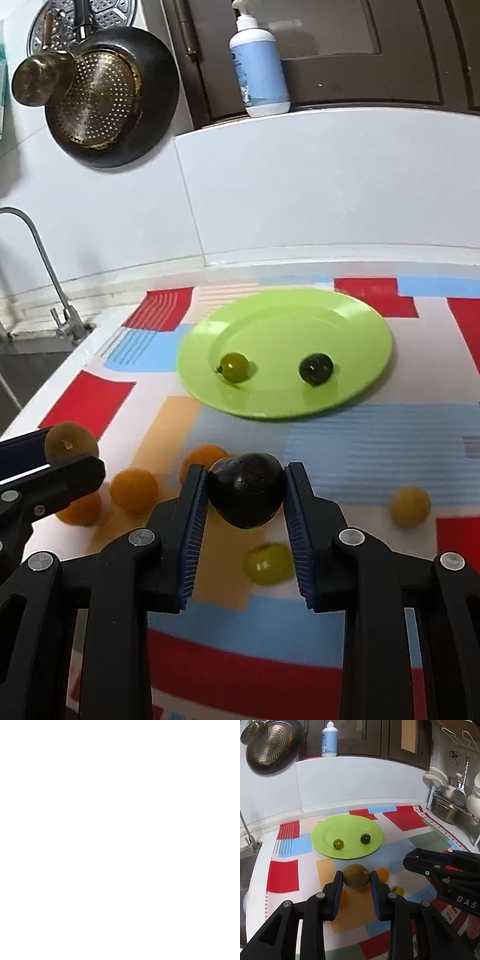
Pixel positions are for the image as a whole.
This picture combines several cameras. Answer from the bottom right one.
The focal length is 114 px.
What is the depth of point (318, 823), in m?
0.404
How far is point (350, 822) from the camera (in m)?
0.397
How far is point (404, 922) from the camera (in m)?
0.051
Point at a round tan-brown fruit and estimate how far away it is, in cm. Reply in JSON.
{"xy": [356, 876], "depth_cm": 10.9}
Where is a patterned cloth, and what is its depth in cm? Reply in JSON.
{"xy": [284, 879], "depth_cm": 21.9}
